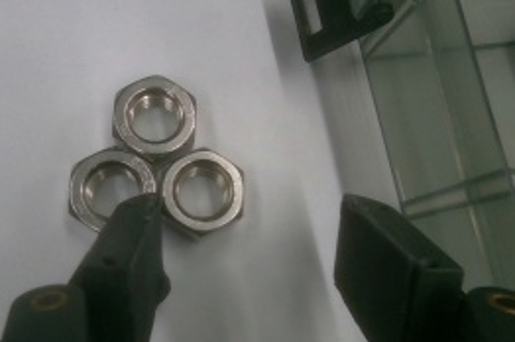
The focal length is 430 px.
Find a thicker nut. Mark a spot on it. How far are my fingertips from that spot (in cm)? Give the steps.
Where the fingertips would meet: at (245, 221), depth ≈ 11.2 cm
Thicker nut: at (152, 93), depth ≈ 11.2 cm
Ahead = object depth − fingertip depth = 11.2 − 11.2 = 0.0 cm
Right of the fingertips ≈ -2.4 cm
Down from the fingertips ≈ -3.3 cm
Total distance = √(ahead² + right² + down²) = √(0.0² + (-2.4)² + (-3.3)²) = 4.1 cm
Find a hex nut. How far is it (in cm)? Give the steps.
Position in the image: (201, 162)
Edge pixels: (202, 150), (202, 234)
Size in the image = 234 − 150 = 84 px
Physical size ≈ 2.2 cm
Depth = focal length × physical size / size in the image = 430 × 2.2 / 84 = 11.3 cm
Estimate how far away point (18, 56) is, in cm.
12.0
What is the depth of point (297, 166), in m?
0.12
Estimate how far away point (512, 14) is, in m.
0.12
